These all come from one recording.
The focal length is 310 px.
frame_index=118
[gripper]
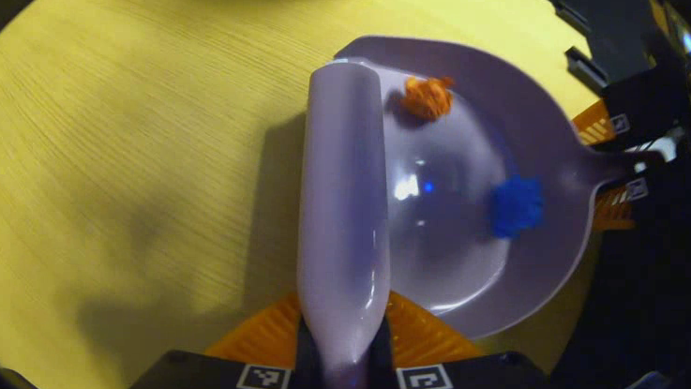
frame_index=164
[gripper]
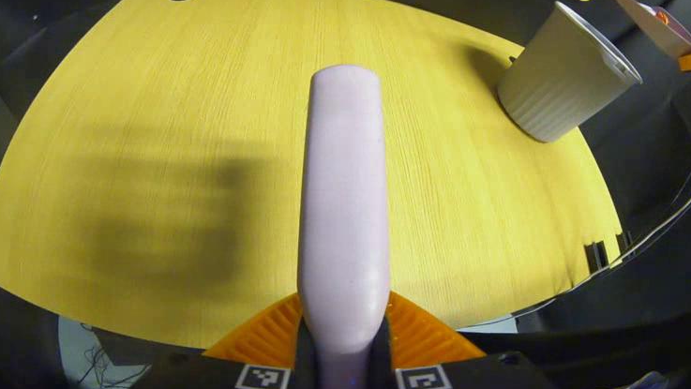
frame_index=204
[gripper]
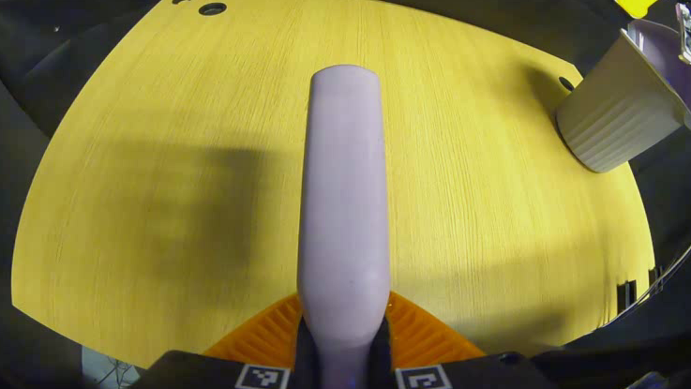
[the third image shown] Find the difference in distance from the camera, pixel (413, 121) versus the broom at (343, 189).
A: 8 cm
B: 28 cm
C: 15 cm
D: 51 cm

B: 28 cm

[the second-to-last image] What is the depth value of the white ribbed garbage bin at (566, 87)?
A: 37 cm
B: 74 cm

A: 37 cm

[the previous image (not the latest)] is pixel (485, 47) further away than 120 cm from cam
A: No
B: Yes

A: No

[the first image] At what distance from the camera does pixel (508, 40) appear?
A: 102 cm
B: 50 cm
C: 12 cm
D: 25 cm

D: 25 cm

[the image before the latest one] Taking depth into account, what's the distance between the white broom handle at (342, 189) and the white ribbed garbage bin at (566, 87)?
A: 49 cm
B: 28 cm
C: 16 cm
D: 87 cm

A: 49 cm

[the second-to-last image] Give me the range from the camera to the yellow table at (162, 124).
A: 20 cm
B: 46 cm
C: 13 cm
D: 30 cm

D: 30 cm

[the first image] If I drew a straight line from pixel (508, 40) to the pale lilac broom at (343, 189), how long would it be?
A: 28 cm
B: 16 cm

A: 28 cm

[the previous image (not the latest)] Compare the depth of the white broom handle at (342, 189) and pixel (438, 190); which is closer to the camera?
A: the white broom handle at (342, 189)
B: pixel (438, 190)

A: the white broom handle at (342, 189)

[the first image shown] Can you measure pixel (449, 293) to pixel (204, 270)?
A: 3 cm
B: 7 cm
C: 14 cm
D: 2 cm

C: 14 cm

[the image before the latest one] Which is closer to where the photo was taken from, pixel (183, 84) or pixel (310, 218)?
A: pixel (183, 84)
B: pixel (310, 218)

B: pixel (310, 218)

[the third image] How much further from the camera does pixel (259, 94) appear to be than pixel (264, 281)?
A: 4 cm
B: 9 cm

B: 9 cm

